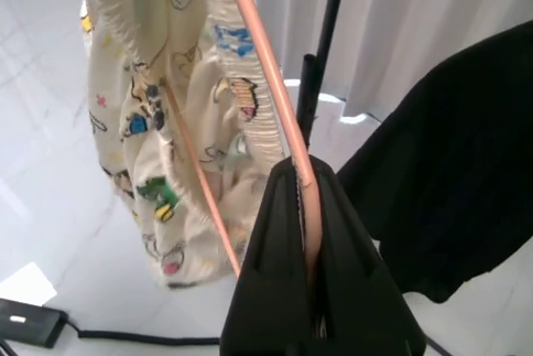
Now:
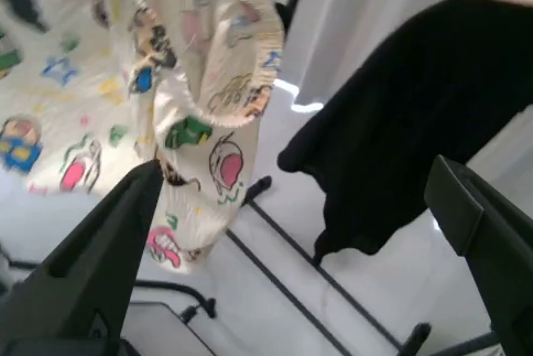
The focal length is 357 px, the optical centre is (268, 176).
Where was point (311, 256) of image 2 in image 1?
hidden
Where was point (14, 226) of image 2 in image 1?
[78, 295]
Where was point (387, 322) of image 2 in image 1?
out of view
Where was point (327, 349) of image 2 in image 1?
out of view
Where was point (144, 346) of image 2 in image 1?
out of view
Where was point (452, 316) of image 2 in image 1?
out of view
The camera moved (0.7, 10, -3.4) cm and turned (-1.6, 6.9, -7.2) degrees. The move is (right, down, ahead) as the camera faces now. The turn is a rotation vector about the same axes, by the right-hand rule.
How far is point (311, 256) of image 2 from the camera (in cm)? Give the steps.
Match in image 1: hidden, so can't triangulate
Depth ≈ 120.8 cm
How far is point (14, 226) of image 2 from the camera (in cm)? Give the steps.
Match in image 1: (78, 295)
Lens distortion: small
Without the rotation = (78, 295) rotated by (1.6, -6.9, 7.2) degrees = (7, 264)
Disparity in y = 264 − 226 = 38 px
Pixels from centre = 264 − 176 = 88 px
Depth = (focal length × move down − pixels from centre × move ahead) ÷ disparity = (357 × 10 − 88 × (-3.4)) ÷ 38 = (3570 − (-299.2)) ÷ 38 = 3869.2 ÷ 38 = 101.8 cm
